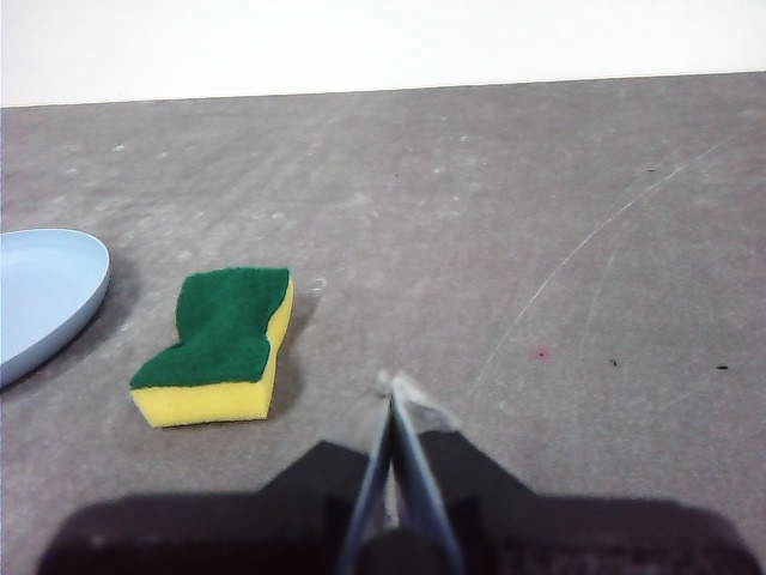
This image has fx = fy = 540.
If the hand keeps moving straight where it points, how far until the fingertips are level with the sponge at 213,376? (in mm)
115 mm
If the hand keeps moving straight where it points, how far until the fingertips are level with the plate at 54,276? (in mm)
272 mm
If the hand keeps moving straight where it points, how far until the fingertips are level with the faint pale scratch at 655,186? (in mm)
332 mm
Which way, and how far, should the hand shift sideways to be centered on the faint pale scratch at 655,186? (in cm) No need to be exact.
right 22 cm
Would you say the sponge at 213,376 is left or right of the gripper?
left
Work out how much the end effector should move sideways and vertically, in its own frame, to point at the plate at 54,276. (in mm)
left 256 mm and down 69 mm
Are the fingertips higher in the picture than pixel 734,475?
yes
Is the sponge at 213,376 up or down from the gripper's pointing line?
down
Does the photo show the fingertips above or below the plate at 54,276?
below
